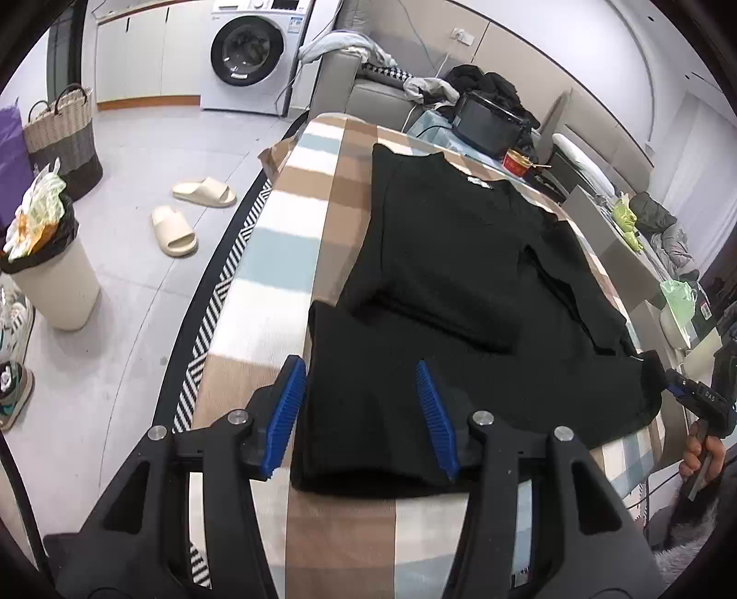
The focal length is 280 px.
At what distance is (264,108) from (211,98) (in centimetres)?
45.3

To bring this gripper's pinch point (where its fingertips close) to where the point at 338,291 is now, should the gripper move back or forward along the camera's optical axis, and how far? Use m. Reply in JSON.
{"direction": "forward", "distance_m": 0.122}

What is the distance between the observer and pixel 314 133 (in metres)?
0.455

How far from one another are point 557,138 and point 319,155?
3.059 metres

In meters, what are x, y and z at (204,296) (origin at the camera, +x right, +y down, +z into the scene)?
(-0.467, 0.017, 0.747)

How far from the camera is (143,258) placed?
2.438 ft

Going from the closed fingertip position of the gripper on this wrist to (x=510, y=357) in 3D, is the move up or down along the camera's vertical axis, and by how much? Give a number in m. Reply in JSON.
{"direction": "down", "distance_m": 0.031}

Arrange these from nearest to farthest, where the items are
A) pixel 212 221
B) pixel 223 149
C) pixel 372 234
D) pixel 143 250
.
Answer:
pixel 372 234, pixel 143 250, pixel 212 221, pixel 223 149

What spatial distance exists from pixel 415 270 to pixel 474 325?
77 millimetres

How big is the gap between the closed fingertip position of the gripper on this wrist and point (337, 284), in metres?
0.134

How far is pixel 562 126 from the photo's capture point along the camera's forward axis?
2.139 metres

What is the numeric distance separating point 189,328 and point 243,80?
5.600 ft

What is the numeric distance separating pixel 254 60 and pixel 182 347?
1866 mm

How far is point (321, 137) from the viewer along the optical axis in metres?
0.450

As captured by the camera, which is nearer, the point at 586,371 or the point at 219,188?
the point at 586,371

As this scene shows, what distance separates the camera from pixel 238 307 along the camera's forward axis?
21.4 cm

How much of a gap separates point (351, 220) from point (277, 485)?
274 mm

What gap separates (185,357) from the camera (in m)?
0.624

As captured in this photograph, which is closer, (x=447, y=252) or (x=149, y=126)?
(x=447, y=252)

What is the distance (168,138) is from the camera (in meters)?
1.246

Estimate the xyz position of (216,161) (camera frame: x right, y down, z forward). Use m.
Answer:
(-0.742, -0.656, 1.192)

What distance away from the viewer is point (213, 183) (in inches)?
38.58

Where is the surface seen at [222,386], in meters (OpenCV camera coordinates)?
(-0.097, 0.067, 0.172)

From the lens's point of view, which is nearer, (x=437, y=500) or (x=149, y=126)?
(x=437, y=500)

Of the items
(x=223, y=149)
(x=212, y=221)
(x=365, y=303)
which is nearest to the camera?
(x=365, y=303)

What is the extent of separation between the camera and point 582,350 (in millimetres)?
281

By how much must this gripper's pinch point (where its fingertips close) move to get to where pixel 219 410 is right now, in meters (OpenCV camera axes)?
(-0.096, 0.046, 0.031)
